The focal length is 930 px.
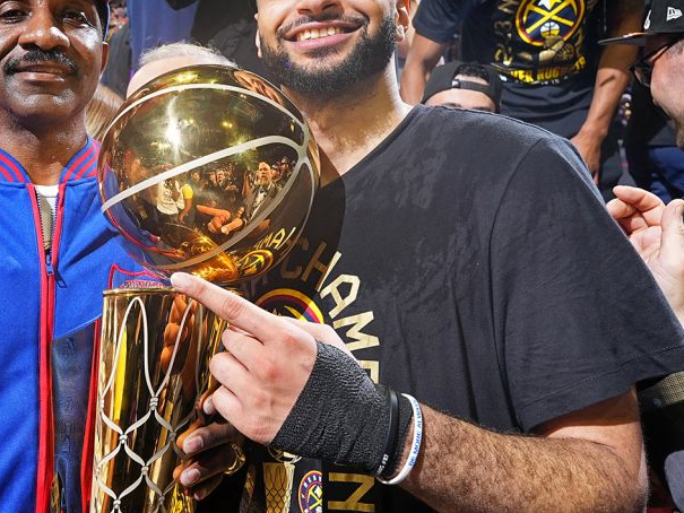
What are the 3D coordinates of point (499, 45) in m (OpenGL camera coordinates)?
(0.68, 0.93, -4.31)

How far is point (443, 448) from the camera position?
1303mm

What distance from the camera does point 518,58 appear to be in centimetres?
429

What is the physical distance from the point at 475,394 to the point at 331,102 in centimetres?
53

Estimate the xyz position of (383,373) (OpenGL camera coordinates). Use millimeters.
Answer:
(63, -185, -1495)

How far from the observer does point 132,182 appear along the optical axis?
1144 mm

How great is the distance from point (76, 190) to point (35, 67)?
0.81 feet

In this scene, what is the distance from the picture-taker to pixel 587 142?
4.18 meters

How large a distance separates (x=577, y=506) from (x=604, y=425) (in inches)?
5.5

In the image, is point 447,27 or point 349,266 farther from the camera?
point 447,27

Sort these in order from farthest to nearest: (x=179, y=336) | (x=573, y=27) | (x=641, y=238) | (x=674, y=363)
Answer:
(x=573, y=27)
(x=641, y=238)
(x=674, y=363)
(x=179, y=336)

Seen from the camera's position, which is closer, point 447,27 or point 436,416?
point 436,416

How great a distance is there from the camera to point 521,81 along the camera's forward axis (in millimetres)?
4351

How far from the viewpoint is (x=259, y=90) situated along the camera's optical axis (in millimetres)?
1174

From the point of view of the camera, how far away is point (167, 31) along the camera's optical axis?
4.13m

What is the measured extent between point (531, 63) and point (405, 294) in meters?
3.02

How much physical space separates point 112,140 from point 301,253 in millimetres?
454

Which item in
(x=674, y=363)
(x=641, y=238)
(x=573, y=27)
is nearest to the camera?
(x=674, y=363)

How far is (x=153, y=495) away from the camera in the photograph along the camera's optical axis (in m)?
1.18

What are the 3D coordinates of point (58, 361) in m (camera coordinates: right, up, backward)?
(-0.38, -0.14, -1.19)

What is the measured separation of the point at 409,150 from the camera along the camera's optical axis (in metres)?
1.58

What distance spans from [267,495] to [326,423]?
0.35 meters

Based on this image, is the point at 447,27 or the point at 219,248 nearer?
the point at 219,248
